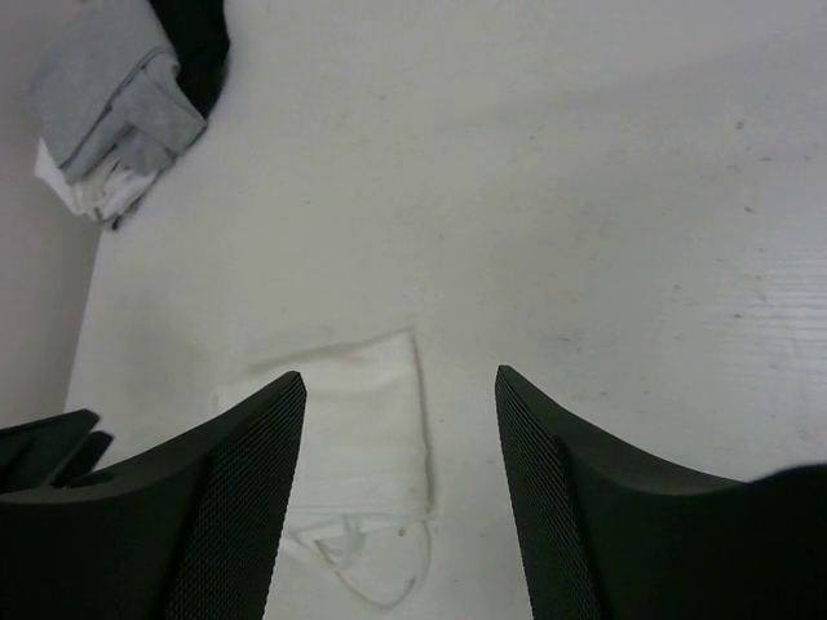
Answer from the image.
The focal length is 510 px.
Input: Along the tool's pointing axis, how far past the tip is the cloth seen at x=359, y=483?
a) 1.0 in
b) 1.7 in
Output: b
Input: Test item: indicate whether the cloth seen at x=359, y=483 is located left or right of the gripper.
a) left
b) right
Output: a
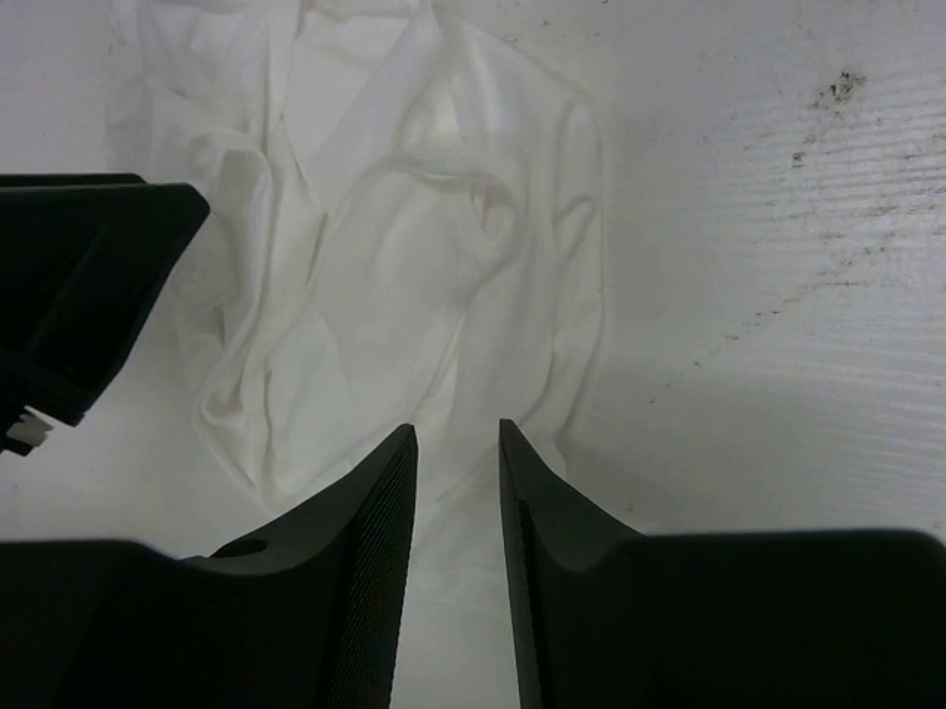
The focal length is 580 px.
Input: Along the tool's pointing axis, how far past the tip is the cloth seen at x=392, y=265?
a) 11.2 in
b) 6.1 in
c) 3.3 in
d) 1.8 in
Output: c
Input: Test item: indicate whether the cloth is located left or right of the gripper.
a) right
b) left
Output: b
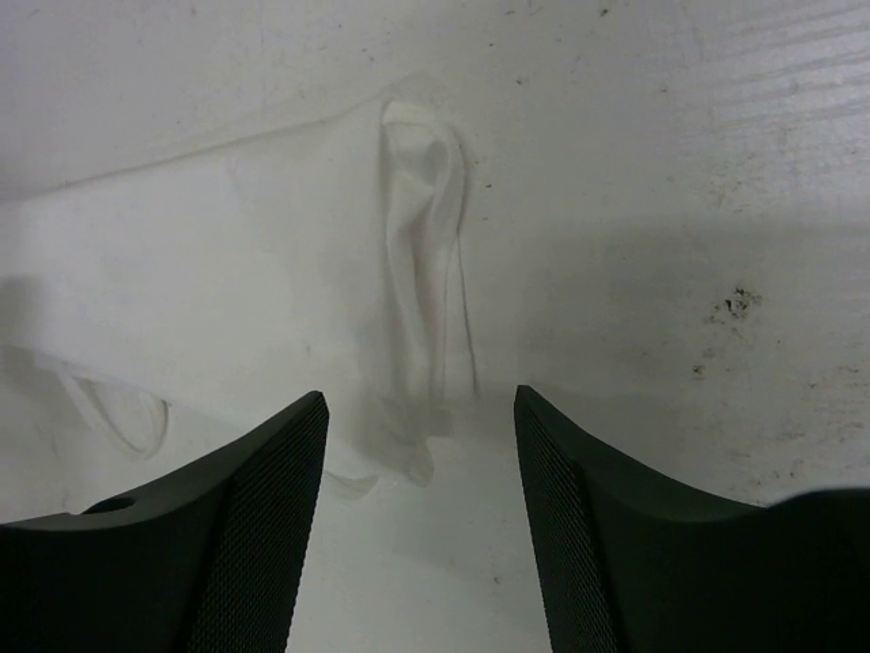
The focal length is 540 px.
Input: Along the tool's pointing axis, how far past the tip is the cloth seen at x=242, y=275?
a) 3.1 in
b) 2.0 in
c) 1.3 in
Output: a
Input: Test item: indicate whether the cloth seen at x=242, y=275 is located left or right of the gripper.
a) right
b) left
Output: b
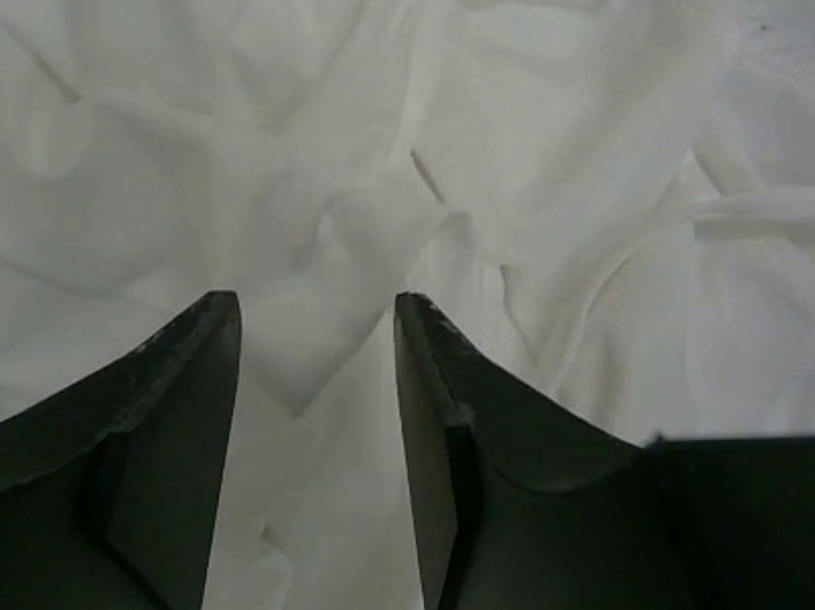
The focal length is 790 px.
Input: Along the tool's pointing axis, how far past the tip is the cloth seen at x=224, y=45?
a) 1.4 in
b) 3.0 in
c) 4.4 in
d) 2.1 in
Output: b
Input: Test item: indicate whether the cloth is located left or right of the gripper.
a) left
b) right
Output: a
